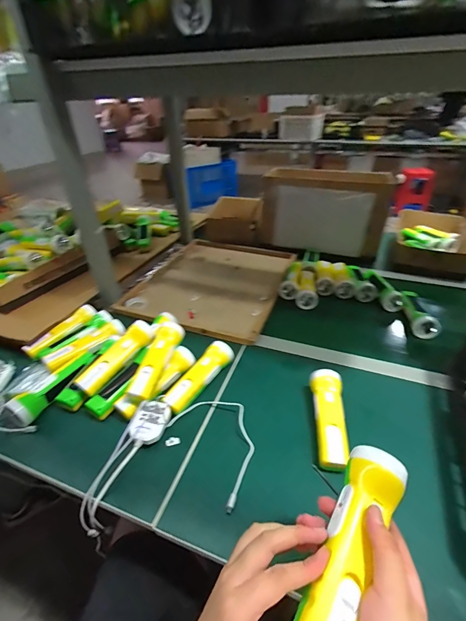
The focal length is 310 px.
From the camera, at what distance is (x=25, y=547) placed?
1075 mm

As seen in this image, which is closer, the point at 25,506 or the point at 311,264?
the point at 311,264

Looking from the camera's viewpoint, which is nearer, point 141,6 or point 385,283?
point 141,6

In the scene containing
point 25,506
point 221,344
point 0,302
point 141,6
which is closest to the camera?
point 141,6

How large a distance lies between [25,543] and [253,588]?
1268 millimetres

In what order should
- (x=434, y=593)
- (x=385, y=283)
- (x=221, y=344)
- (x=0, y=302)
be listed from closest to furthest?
(x=434, y=593) → (x=221, y=344) → (x=0, y=302) → (x=385, y=283)

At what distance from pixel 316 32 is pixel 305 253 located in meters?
0.710

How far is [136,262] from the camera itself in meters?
1.013

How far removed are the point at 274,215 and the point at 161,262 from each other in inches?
16.99

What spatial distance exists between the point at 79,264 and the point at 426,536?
0.957 m

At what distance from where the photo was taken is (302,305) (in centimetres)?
82.7

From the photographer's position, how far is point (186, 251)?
1.116 meters

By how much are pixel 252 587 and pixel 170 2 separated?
66.1 centimetres

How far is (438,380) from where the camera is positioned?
0.612 m

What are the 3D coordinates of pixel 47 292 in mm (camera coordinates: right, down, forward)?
(-517, -51, 853)

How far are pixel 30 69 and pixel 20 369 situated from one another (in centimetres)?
60.3

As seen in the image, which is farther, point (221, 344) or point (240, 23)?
point (221, 344)

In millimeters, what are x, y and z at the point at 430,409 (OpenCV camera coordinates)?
(359, 180, 556)

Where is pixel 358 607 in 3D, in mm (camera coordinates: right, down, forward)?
(94, 222, 229)

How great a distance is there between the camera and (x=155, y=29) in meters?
0.458

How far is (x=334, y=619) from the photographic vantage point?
22.2 cm

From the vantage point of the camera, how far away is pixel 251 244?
1.172 m

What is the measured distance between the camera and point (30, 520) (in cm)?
108.5
